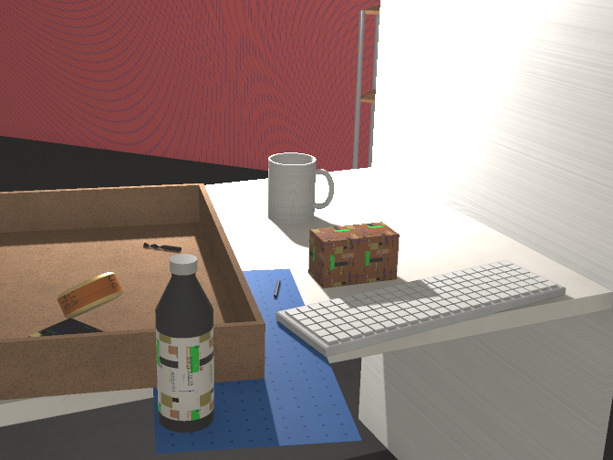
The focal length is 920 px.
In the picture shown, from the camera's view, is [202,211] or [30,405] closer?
[30,405]

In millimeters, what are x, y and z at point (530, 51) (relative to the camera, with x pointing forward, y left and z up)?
(1553, -372, 297)

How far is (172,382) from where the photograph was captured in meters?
1.007

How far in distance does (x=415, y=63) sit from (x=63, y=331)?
99.2 cm

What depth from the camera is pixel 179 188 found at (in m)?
1.656

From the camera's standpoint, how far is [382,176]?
2.013 meters

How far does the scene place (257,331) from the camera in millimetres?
1126

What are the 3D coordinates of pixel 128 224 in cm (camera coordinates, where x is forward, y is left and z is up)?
(165.7, 32.2, 0.9)

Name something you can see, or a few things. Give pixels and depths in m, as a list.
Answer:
- box (353, 254): 1.422 m
- bottle (184, 350): 0.993 m
- keyboard (416, 307): 1.326 m
- can (89, 295): 1.207 m

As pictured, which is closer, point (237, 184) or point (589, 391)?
point (589, 391)

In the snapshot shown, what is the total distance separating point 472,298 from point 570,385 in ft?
1.069

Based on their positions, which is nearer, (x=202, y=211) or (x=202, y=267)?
(x=202, y=267)

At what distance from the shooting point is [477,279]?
143.0 cm

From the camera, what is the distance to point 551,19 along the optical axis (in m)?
1.497

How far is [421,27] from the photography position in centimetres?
184.1

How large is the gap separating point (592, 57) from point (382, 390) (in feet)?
3.348

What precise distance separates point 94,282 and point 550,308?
67.3cm

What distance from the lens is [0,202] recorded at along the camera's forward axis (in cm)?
159.0
